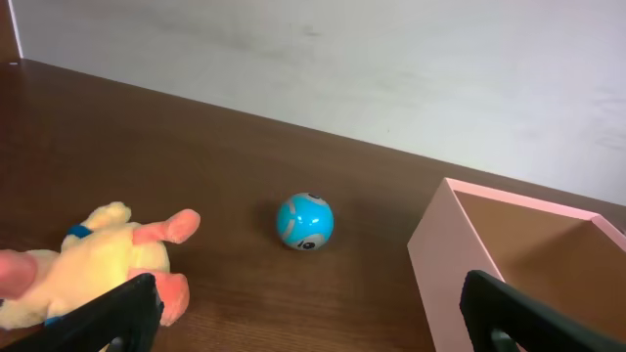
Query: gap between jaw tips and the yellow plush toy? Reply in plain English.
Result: The gap is 19.2 cm.
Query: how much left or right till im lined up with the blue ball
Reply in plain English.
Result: 0.8 cm to the left or so.
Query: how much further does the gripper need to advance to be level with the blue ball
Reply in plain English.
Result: 18.8 cm ahead.
